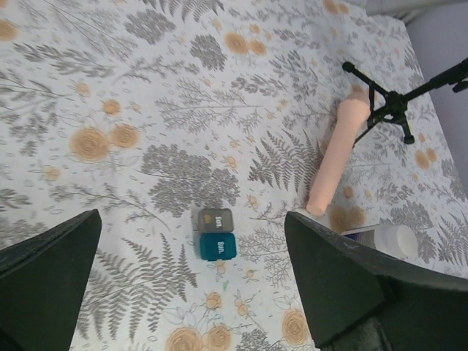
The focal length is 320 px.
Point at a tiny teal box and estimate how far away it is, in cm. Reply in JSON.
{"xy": [219, 248], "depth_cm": 34.6}
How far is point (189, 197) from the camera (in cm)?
37.6
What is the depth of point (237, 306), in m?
0.360
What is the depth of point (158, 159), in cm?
37.4
